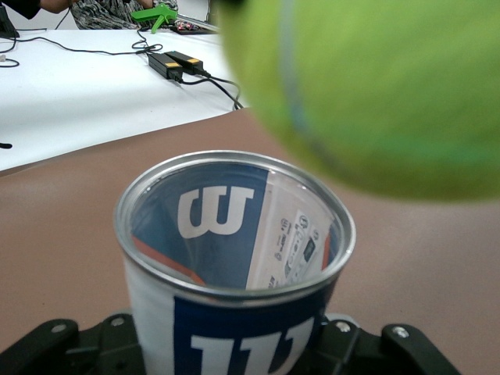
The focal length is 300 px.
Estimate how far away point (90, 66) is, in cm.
71.5
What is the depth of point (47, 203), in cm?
35.2
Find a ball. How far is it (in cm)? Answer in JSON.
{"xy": [375, 86], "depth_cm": 10.0}
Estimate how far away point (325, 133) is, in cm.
11.7
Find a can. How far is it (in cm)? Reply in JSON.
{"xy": [234, 258], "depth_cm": 14.8}
